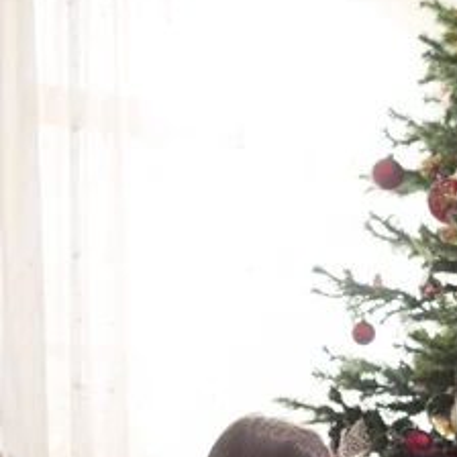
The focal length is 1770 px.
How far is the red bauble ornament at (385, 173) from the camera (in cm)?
516.4
